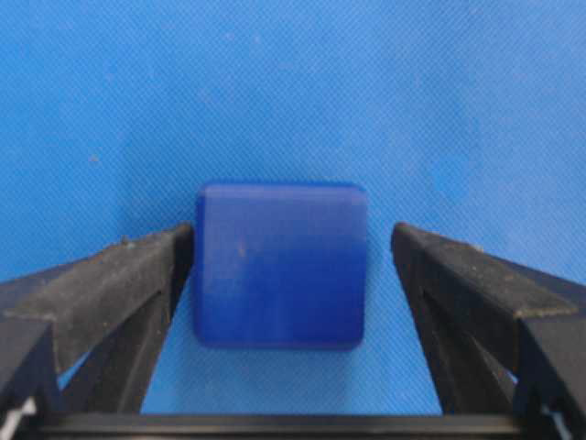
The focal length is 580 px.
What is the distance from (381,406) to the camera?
17.4 cm

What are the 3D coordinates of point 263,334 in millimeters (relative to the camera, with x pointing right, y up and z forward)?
(-5, -28, 140)

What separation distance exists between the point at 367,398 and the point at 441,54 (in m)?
0.104

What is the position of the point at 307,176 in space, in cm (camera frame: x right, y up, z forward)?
(0.7, 1.2, 17.1)

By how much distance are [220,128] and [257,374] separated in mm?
74

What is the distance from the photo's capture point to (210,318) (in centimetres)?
14.0

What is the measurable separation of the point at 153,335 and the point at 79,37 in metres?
0.092

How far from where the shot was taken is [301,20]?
0.170 m

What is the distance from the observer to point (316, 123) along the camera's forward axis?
0.171 meters

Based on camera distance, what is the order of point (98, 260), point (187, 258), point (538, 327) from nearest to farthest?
point (538, 327) → point (98, 260) → point (187, 258)

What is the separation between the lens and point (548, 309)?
3.72 inches

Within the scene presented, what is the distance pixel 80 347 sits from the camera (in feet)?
0.325

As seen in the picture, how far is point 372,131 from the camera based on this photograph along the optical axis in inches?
6.74

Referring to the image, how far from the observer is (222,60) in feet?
0.559

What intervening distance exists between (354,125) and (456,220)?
0.041m

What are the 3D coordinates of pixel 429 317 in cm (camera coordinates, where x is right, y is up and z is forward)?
(3.5, -2.4, 13.7)

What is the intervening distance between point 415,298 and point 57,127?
113 mm

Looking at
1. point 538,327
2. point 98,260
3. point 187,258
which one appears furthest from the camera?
point 187,258

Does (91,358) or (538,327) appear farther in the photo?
(91,358)

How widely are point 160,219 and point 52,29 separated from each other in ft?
0.209

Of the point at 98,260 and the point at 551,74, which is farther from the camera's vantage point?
the point at 551,74

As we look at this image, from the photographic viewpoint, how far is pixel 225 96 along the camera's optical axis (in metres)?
0.171

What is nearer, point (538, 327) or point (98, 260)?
point (538, 327)
